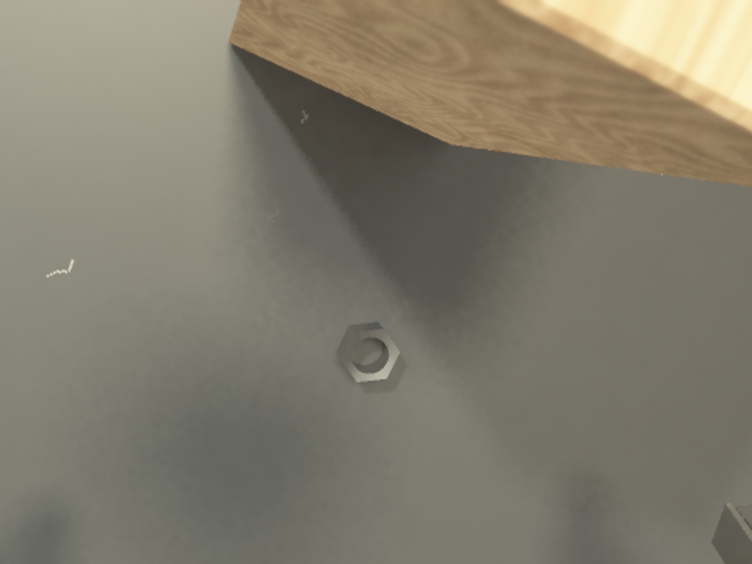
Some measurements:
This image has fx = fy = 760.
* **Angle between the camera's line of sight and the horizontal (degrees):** 72
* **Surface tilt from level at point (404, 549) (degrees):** 0
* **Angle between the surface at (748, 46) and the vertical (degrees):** 90
